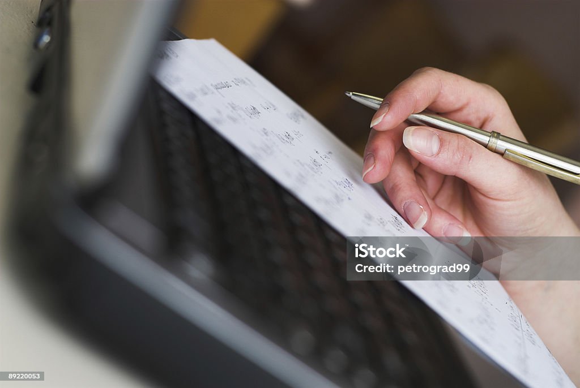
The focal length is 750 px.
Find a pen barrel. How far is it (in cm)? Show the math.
Position in the image: (451, 126)
Opposite edges: (411, 115), (502, 152)
Size in pixels = √((502 - 411)² + (152 - 115)²) = 98 px
True size ≈ 4.9 cm
Depth = focal length × true size / size in pixels = 750 × 4.9 / 98 = 37.5 cm
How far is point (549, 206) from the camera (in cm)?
40.1
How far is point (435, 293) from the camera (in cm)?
29.2
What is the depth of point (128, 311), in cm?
21.4
